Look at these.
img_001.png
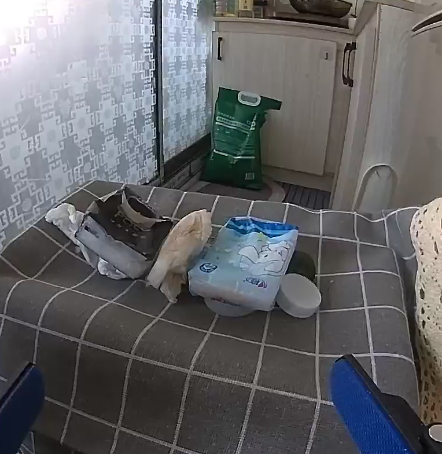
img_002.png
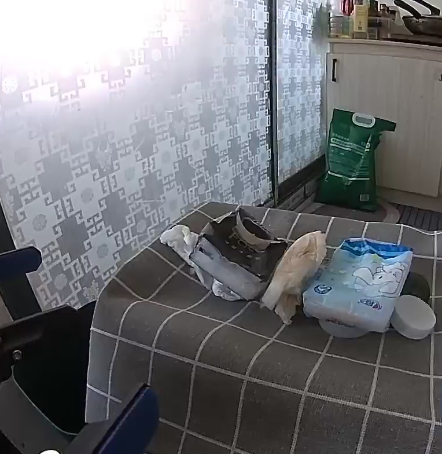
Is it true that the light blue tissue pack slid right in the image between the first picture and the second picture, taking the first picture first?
yes

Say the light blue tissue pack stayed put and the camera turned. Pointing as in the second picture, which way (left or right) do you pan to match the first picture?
right

